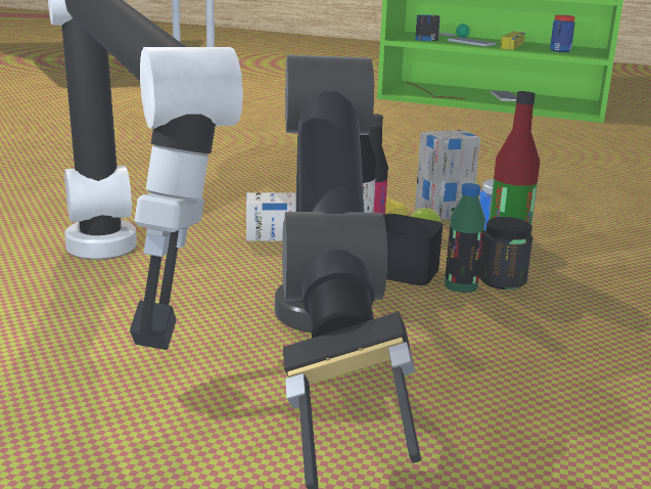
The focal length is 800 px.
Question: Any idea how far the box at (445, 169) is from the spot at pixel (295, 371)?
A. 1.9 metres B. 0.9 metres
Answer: B.

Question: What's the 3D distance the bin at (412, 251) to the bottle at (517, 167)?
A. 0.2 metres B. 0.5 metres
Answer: A.

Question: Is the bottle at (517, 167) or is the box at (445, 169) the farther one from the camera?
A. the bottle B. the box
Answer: B.

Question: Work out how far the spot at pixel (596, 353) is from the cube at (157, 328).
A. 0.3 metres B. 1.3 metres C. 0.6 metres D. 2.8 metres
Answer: C.

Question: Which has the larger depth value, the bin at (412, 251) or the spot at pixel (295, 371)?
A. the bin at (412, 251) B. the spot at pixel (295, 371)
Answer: A.

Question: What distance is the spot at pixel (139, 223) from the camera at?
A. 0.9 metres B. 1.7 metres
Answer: A.

